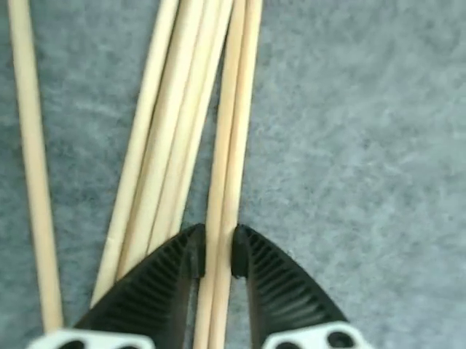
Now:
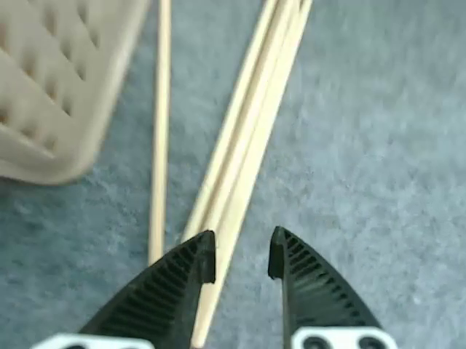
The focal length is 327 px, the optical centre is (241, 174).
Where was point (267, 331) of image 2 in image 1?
out of view
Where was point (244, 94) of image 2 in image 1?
[156, 91]
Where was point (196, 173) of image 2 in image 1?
[96, 213]
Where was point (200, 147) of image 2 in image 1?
[100, 176]
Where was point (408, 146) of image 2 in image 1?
[389, 148]
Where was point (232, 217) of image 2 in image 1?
hidden
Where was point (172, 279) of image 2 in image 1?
on the gripper
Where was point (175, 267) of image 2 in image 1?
on the gripper
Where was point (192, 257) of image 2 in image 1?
on the gripper
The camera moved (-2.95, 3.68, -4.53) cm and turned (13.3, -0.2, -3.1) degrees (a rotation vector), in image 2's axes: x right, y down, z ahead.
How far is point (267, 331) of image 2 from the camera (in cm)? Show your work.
Same point in image 1: out of view, so can't triangulate
Depth by eye ≈ 14.3 cm
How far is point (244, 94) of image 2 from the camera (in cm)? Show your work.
Same point in image 1: (156, 91)
Lens distortion: small
Without the rotation = (156, 91) rotated by (-13.3, 0.2, 3.1) degrees = (162, 164)
Parallax in x = 162 − 244 = -82 px
Pixels from centre = 162 − 241 = -79 px
Depth = (focal length × move right − pixels from centre × move ahead) ÷ parallax = (327 × (-2.95) − (-79) × (-4.53)) ÷ (-82) = (-964.65 − 357.87) ÷ (-82) = -1322.52 ÷ (-82) = 16.1 cm
